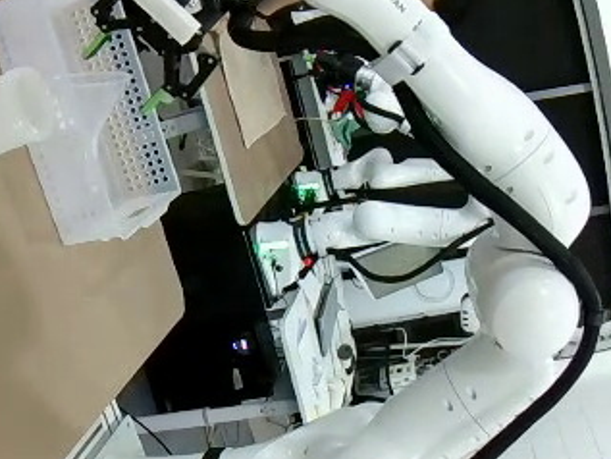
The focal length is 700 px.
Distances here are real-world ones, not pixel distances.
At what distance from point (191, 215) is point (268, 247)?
0.414 metres

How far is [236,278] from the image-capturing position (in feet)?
6.808

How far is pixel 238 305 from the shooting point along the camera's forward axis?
210.1cm

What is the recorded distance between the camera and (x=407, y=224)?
73.89 inches

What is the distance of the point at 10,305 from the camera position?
1.944 ft

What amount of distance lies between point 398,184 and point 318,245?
0.778 metres

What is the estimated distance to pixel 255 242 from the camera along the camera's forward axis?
6.432ft

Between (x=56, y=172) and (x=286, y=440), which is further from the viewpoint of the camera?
(x=286, y=440)

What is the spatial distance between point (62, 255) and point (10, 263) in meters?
0.097

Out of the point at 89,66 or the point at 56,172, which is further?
the point at 89,66

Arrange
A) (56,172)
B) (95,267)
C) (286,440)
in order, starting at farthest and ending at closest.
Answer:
1. (286,440)
2. (95,267)
3. (56,172)

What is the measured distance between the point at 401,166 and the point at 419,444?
6.789 ft

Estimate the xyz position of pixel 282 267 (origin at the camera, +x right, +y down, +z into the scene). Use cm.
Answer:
(-6.6, 10.7, 200.9)

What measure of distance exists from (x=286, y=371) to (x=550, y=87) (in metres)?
3.585

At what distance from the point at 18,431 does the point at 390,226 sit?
142.1cm

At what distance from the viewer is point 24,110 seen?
39.2 centimetres

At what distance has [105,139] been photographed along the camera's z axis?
2.833 feet

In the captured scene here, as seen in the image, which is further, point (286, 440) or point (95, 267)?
point (286, 440)

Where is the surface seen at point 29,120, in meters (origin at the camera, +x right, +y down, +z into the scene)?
(-0.165, -0.070, 0.397)

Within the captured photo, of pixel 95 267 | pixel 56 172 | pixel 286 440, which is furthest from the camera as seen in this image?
pixel 286 440

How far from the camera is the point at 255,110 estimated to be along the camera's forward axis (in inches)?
85.95

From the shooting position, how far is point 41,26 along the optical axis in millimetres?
638

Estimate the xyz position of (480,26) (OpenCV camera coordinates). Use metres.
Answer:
(1.249, -1.468, 4.748)
